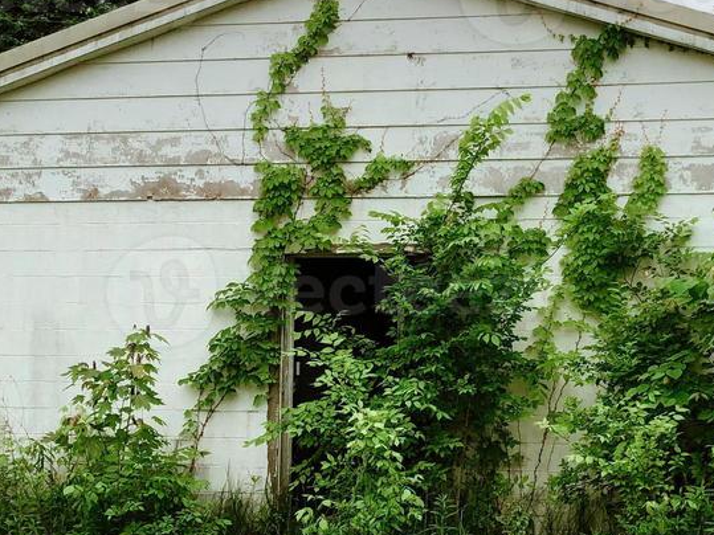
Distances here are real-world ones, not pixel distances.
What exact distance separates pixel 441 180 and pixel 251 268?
62.0 inches

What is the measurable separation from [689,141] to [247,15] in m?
3.51

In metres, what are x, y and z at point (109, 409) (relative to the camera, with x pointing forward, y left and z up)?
(7.15, 1.74, -1.03)

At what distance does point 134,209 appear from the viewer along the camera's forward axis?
773 cm

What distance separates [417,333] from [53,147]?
3.34 m

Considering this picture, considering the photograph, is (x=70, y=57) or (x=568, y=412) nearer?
(x=568, y=412)

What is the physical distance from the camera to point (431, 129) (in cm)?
730

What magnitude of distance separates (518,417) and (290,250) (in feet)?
6.93

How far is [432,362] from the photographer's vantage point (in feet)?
21.3

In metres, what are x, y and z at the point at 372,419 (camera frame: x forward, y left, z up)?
(5.96, -0.11, -0.94)

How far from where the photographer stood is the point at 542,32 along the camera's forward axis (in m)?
7.16

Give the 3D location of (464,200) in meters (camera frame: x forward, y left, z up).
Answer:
(6.85, -0.78, 0.47)

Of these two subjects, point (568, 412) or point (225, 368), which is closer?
point (568, 412)

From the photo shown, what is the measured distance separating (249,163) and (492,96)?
1.91 meters

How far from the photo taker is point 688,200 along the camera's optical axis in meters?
6.67

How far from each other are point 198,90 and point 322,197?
1315 millimetres

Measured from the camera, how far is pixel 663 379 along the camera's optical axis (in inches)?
234

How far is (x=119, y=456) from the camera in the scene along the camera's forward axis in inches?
275

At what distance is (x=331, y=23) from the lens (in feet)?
24.8

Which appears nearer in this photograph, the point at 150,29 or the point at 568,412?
the point at 568,412

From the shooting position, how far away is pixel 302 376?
25.5 ft
